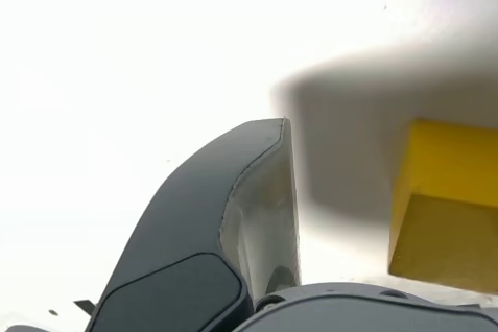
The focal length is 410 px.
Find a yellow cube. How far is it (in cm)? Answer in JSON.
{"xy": [473, 212], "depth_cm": 11.5}
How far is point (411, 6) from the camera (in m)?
0.124
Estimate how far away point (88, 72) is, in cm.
17.0
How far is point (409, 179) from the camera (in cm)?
12.7
